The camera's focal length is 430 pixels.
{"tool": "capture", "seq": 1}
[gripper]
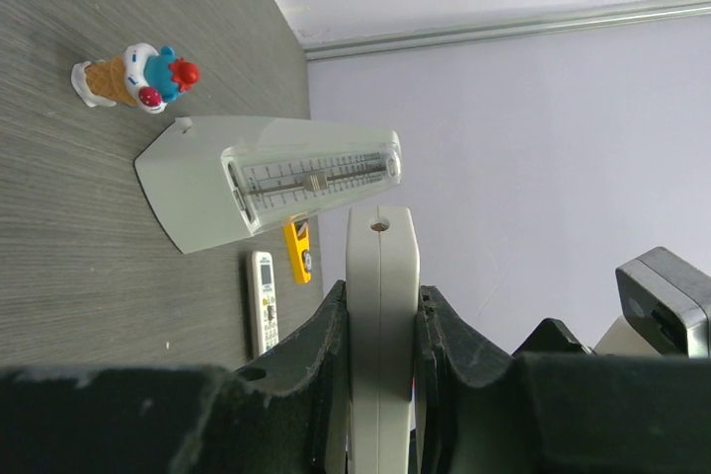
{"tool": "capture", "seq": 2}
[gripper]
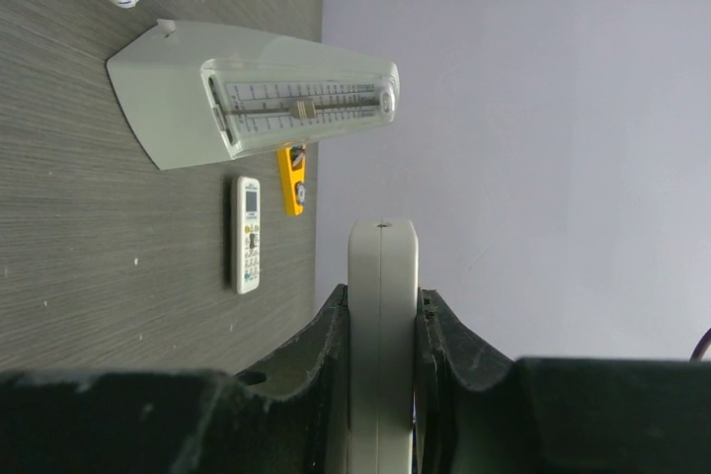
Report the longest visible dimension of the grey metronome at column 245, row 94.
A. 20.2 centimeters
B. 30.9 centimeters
A.
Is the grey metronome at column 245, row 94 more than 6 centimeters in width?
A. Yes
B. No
A.
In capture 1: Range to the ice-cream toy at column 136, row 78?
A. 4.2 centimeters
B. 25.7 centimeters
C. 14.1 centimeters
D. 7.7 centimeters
B.
